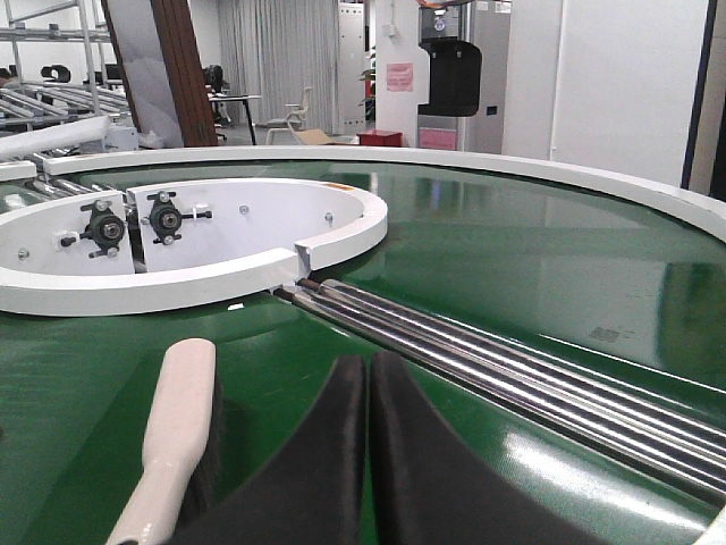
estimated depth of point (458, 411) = 443 mm.
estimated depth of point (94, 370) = 507 mm.
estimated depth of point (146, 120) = 2248 mm.
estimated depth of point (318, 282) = 721 mm.
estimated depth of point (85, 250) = 1000 mm.
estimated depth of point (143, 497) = 262 mm.
